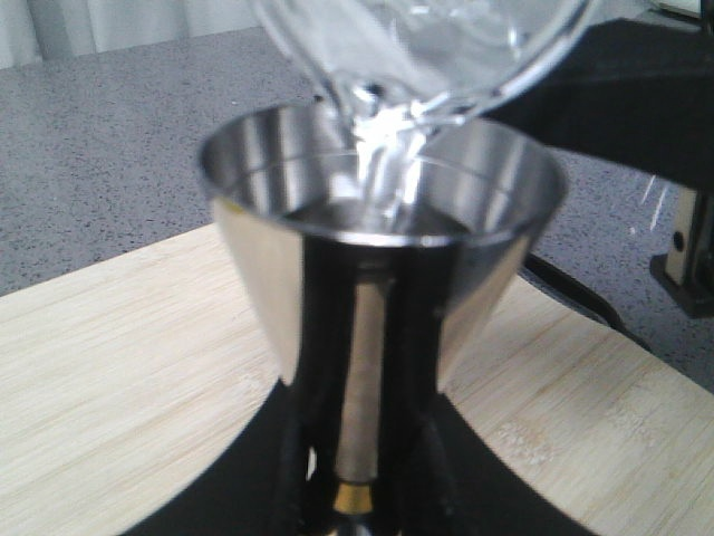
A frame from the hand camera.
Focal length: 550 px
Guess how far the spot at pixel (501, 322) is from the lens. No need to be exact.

26 cm

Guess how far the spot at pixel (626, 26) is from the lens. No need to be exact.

11 cm

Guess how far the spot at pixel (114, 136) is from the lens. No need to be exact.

41 cm

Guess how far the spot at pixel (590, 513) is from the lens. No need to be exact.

19 cm

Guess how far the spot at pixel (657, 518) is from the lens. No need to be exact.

19 cm

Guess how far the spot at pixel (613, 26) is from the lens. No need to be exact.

11 cm

